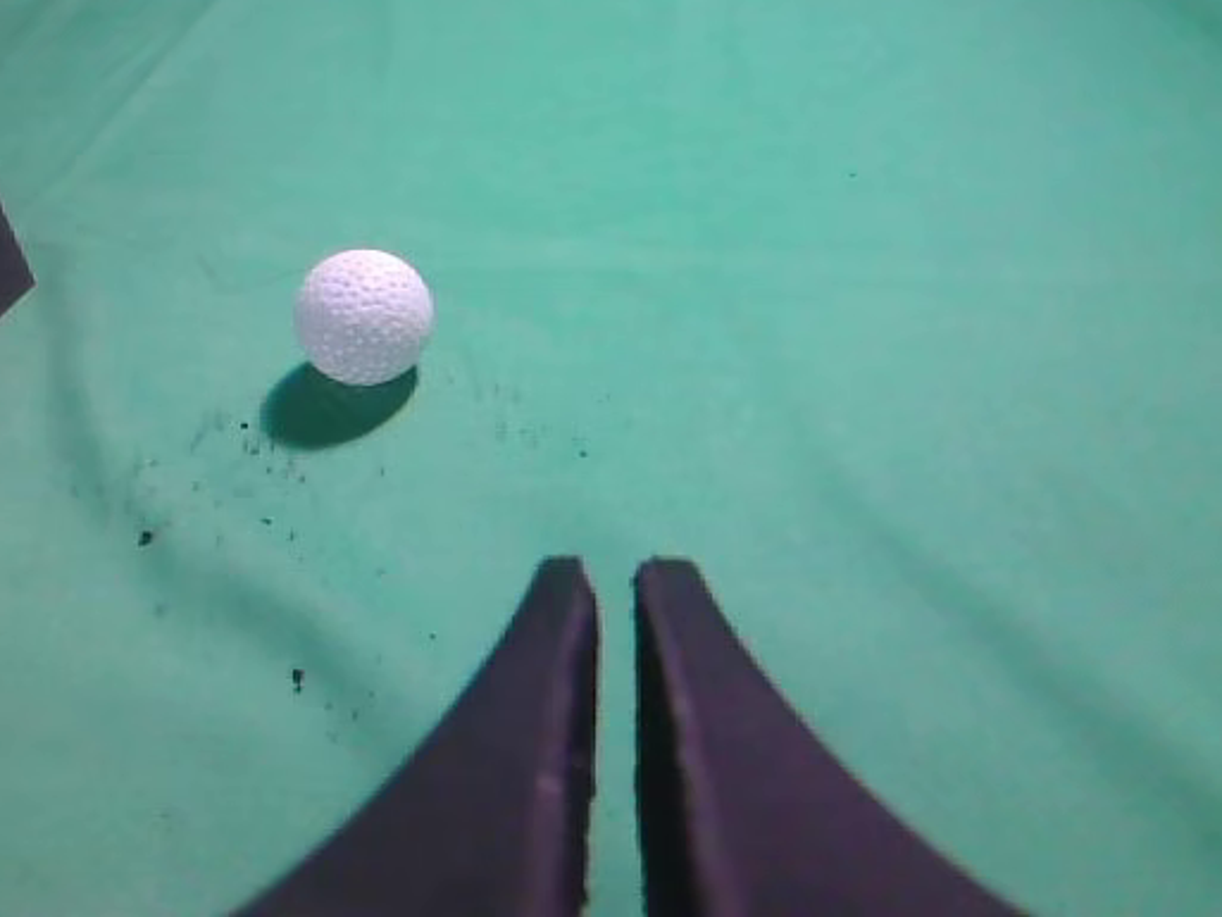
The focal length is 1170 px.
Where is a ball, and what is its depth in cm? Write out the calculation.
Pixel: (363, 315)
Edge pixels: (296, 317), (432, 317)
Size in pixels = 432 - 296 = 136 px
True size ≈ 3.7 cm
Distance = focal length · true size / size in pixels = 1170 · 3.7 / 136 = 31.8 cm
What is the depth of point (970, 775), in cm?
23.9
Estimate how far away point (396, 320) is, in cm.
32.5
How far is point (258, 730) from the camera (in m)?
0.256
